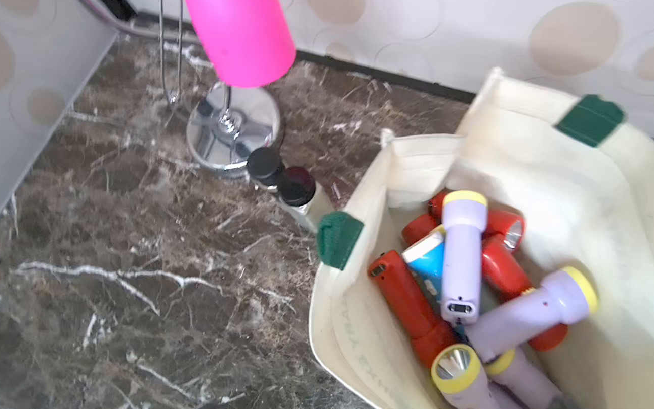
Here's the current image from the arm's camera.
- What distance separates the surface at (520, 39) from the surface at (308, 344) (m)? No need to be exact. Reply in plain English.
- My estimate is 0.47 metres.
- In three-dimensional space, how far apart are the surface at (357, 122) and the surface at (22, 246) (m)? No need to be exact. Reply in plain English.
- It's about 0.51 metres.
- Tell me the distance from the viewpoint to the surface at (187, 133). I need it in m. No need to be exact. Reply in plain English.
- Around 0.56 metres.
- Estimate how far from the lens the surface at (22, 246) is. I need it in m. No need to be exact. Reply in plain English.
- Roughly 0.57 metres.
